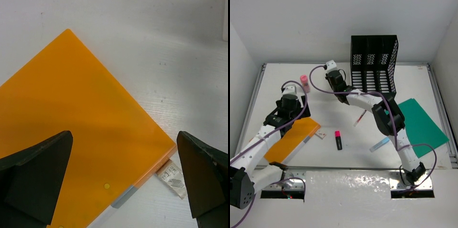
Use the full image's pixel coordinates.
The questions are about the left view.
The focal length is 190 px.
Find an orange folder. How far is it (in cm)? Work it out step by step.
Location: (57, 117)
Opposite edges: (7, 81), (121, 204)
Size in the image = sqrt((121 - 7)**2 + (204 - 81)**2) = 168 px
Real size ~ 24.1 cm
Depth = focal length * real size / size in the image = 190 * 24.1 / 168 = 27.3 cm
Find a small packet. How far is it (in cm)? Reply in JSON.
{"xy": [173, 177], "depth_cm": 27.6}
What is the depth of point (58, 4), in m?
0.284
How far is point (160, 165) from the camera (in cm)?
27.9
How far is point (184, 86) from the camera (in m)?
0.298
